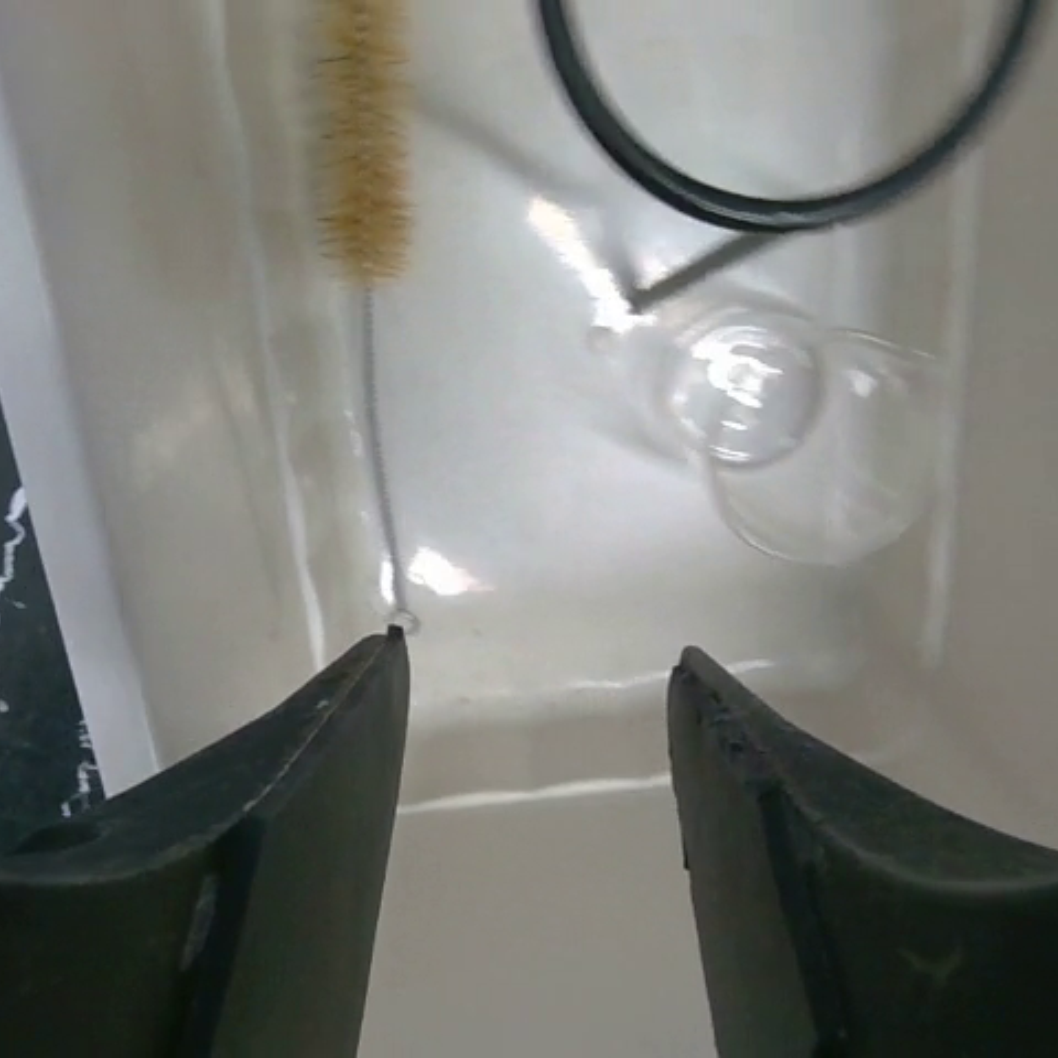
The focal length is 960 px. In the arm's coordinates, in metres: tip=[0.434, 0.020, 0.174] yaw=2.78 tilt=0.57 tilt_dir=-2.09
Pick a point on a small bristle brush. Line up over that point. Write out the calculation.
Small bristle brush: at (366, 208)
Going straight down, the gripper lands at: (491, 443)
Gap right in the picture ~ -0.033 m
Gap up in the picture ~ 0.069 m
Picture right, in the arm's axes = (cos(yaw), sin(yaw)) = (cos(2.78), sin(2.78)) = (-0.935, 0.354)
Picture up, in the arm's axes = (-sin(yaw), cos(yaw)) = (-0.354, -0.935)
Move = gap right * picture right + gap up * picture up = -0.033 * (-0.935, 0.354) + 0.069 * (-0.354, -0.935) = (0.006, -0.076) m
New position = tip + move = (0.434, 0.020) + (0.006, -0.076) = (0.440, -0.056) m
Distance to move = sqrt(0.006**2 + (-0.076)**2) = 0.076 m
Lined up before moving (within 0.02 m)? 0.076 >= 0.02, so no
